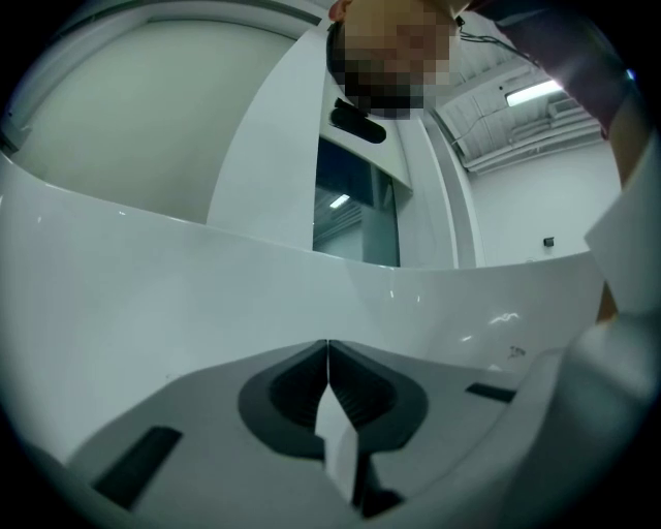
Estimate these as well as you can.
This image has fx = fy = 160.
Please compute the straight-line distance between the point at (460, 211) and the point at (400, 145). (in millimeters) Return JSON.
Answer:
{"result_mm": 1156}
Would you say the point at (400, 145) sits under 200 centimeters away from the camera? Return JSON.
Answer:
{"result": true}
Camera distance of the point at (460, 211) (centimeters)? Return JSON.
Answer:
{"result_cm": 152.0}
